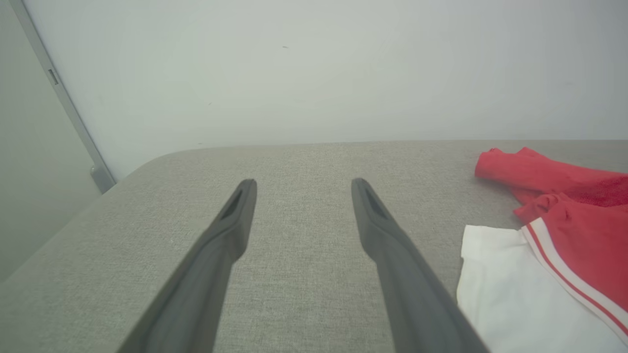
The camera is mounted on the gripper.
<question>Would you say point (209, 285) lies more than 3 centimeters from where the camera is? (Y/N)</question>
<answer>Y</answer>
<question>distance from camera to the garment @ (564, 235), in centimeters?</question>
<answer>about 19.9 centimeters</answer>
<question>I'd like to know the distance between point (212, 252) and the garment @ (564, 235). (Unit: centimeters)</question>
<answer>about 28.6 centimeters</answer>
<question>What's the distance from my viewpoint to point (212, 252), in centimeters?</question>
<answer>about 7.1 centimeters</answer>
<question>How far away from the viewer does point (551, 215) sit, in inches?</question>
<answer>about 8.1 inches</answer>
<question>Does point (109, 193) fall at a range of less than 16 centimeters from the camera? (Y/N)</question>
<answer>N</answer>
